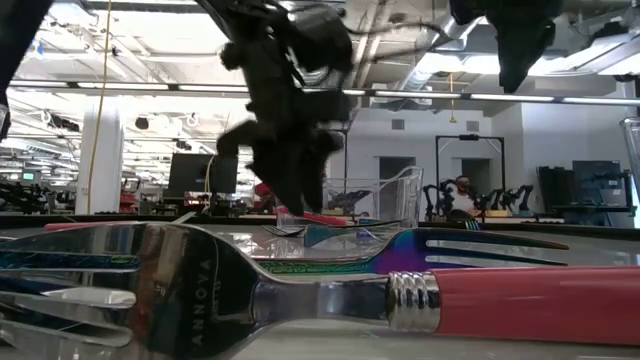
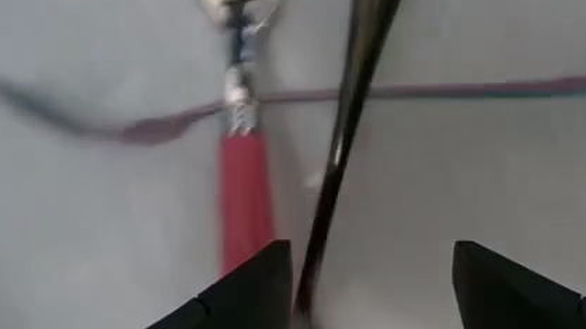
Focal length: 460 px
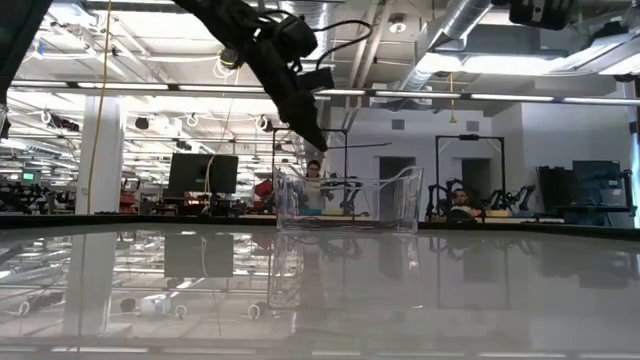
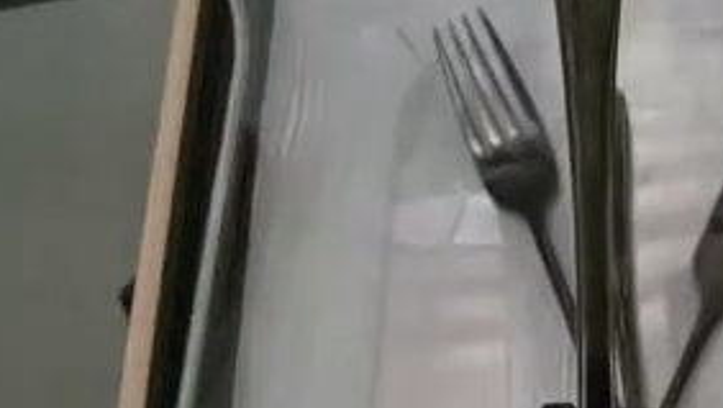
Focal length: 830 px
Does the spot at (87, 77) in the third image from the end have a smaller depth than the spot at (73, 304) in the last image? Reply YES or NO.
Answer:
YES.
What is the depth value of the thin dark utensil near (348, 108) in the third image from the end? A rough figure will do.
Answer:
About 0.14 metres.
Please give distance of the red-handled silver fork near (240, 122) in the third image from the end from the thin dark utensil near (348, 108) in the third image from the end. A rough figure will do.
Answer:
About 0.04 metres.
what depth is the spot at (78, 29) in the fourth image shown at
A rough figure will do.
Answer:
About 1.45 metres.
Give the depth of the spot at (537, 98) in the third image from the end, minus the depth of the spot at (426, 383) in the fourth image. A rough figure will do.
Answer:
-0.10 metres.
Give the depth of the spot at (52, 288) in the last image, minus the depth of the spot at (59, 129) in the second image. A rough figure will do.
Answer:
1.08 metres.
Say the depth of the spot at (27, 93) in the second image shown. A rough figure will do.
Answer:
About 0.18 metres.
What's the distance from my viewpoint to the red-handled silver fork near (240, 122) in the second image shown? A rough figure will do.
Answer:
About 0.15 metres.
